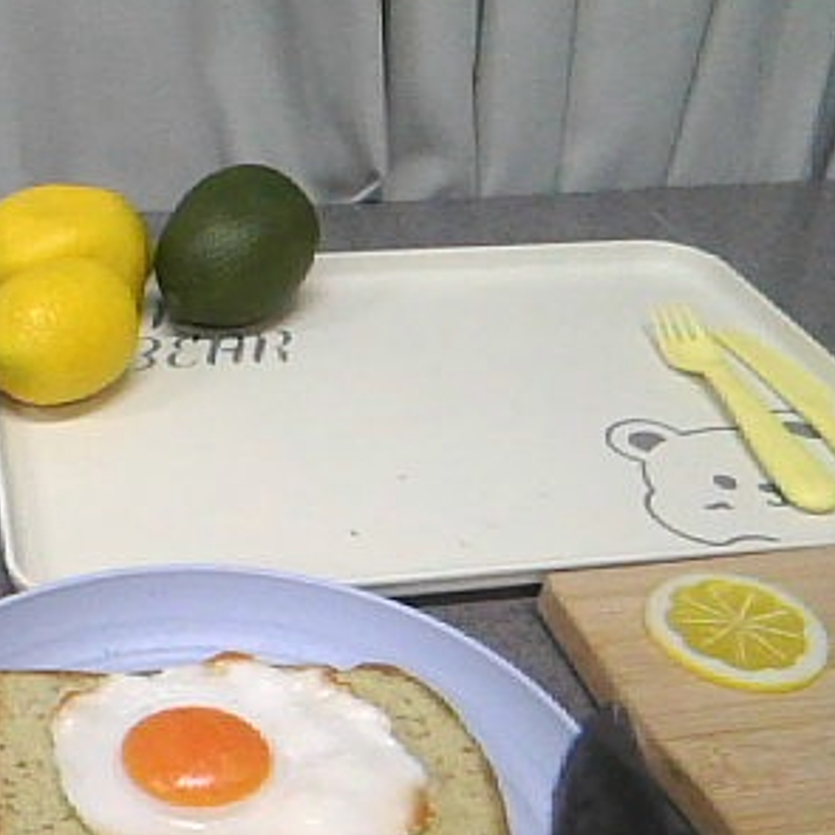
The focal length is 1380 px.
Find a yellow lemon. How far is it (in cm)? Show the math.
Pixel: (60, 329)
Edges: (59, 261), (59, 403)
Apparent size = 403 - 261 = 142 px
Actual size ≈ 5.8 cm
Depth = focal length · actual size / apparent size = 1380 · 5.8 / 142 = 56.4 cm
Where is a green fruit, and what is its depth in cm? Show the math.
Pixel: (236, 244)
Edges: (199, 323), (275, 171)
Apparent size = √((275 - 199)² + (323 - 171)²) = 170 px
Actual size ≈ 7.6 cm
Depth = focal length · actual size / apparent size = 1380 · 7.6 / 170 = 61.7 cm
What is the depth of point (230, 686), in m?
0.401
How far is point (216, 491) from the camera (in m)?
0.536
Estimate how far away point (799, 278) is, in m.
0.728
